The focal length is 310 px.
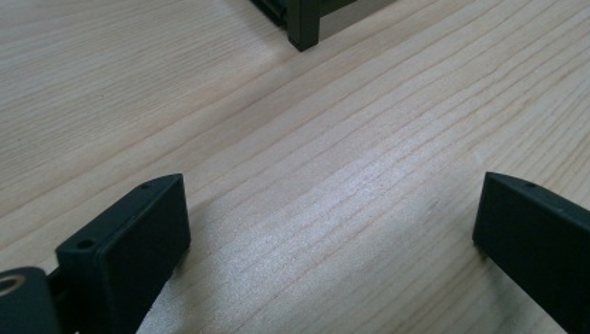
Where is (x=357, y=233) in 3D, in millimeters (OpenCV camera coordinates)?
(20, 21, 97)

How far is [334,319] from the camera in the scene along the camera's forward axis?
8.7cm

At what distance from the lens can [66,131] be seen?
4.60 inches

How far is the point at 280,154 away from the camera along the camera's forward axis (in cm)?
11.1

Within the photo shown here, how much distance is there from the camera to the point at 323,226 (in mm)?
98

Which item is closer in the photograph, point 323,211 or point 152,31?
point 323,211

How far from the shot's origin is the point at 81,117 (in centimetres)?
11.9

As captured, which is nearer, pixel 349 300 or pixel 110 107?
pixel 349 300

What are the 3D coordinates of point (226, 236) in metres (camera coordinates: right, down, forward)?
(-0.022, 0.022, 0.099)

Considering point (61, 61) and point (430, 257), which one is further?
point (61, 61)

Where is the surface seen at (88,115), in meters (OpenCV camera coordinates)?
(-0.080, -0.020, 0.120)

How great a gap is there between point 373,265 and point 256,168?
4.9cm

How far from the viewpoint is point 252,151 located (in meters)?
0.111

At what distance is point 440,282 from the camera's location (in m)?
0.091

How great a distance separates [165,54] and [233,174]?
68 millimetres

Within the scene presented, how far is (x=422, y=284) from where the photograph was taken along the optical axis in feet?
0.297

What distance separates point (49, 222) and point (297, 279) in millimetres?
84

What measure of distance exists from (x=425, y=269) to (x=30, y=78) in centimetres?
16.8

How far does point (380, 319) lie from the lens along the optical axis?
0.286 ft

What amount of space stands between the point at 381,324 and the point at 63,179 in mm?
115
